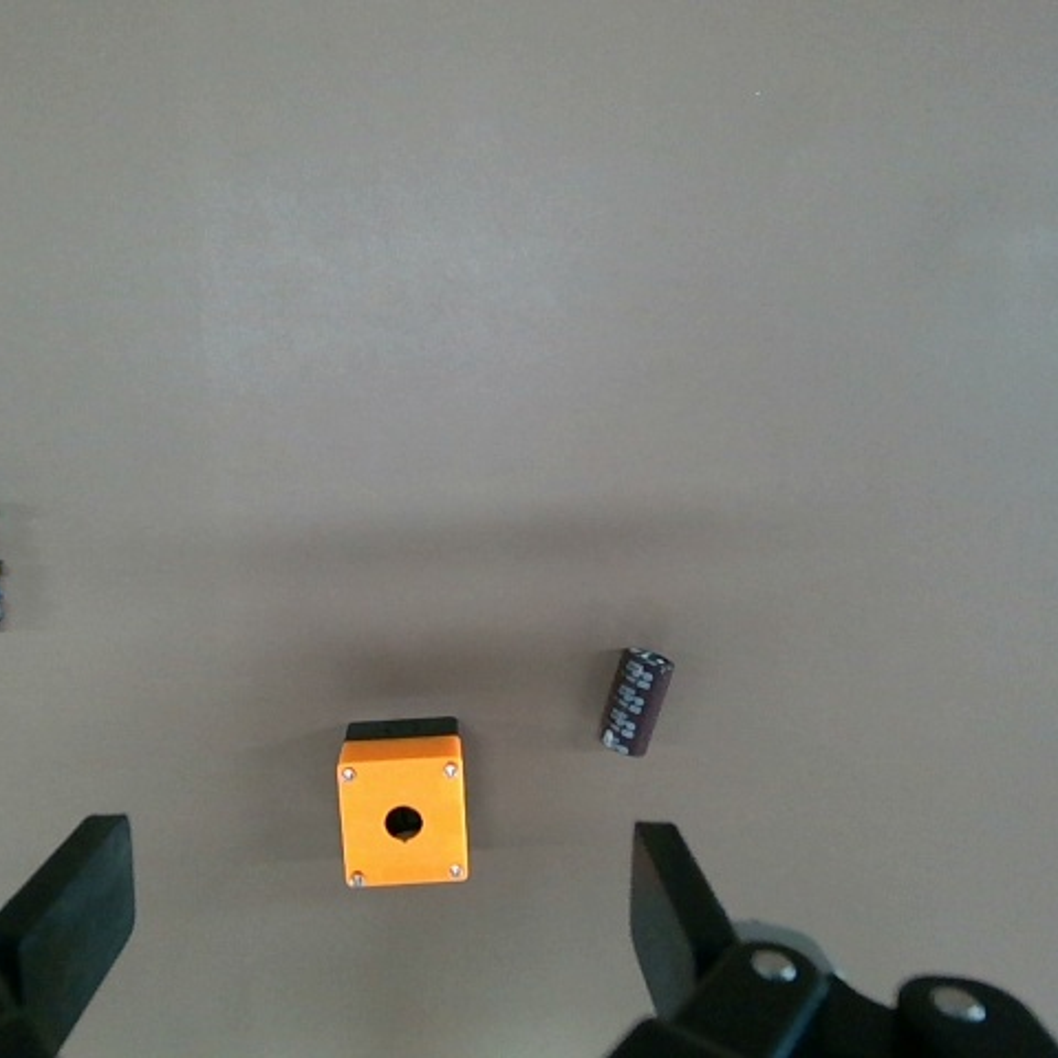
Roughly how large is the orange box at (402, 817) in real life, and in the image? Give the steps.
True size ≈ 9.4 cm
Edge pixels: (398, 722), (405, 883)
Size in pixels = √((405 − 398)² + (883 − 722)²) = 161 px
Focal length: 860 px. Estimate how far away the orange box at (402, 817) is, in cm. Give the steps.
Depth = focal length × true size / size in pixels = 860 × 9.4 / 161 = 50.2 cm
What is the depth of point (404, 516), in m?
0.526
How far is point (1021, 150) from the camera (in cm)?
49.7
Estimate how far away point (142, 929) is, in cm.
57.2
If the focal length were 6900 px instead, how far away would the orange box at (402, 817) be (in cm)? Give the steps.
Depth = focal length × true size / size in pixels = 6900 × 9.4 / 161 = 402.9 cm
